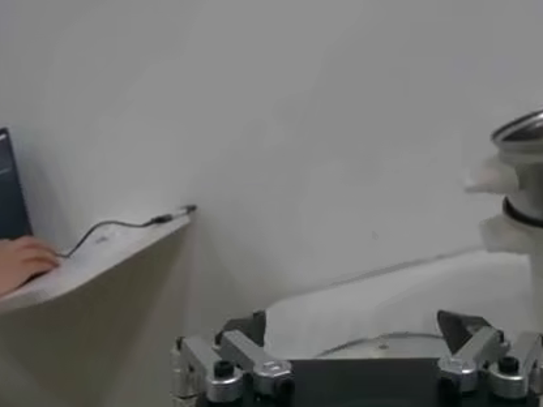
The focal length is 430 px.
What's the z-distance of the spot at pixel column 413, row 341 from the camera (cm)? 49.5 cm
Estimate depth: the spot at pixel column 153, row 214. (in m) 0.867 m
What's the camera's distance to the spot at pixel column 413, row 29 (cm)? 66.1 cm
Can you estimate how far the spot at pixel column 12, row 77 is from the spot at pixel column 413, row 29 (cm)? 75.4 cm
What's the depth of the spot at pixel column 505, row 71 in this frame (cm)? 63.0 cm
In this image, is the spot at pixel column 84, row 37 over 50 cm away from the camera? Yes
